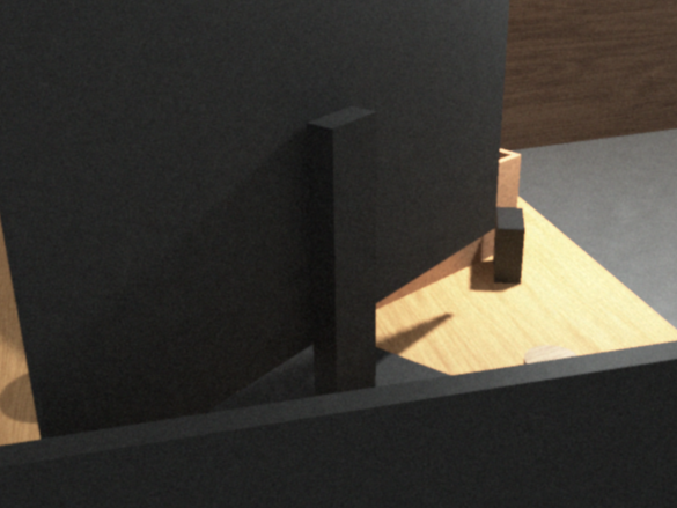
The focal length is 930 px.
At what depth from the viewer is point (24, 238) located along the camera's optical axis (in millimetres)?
531

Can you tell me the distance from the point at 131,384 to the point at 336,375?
0.667ft

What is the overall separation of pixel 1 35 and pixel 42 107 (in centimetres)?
4.6

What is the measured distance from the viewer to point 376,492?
55.8 centimetres

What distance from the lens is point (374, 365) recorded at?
82.0 cm

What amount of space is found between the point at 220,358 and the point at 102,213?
169 millimetres

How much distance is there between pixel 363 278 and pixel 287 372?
0.541 ft

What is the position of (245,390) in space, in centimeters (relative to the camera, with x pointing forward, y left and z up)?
(86.1, 8.5, -12.6)

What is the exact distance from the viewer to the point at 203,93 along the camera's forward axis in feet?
2.004

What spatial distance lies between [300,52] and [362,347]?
0.260m

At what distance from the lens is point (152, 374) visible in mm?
639

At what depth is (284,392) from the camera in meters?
0.856

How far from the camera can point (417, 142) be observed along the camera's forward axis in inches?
32.80

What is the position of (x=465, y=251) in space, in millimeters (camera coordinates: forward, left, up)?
(1102, -151, 3)

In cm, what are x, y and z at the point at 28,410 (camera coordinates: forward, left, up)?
(85.5, 28.3, -14.2)

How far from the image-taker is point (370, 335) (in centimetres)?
80.2

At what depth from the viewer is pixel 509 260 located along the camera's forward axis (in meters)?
1.061
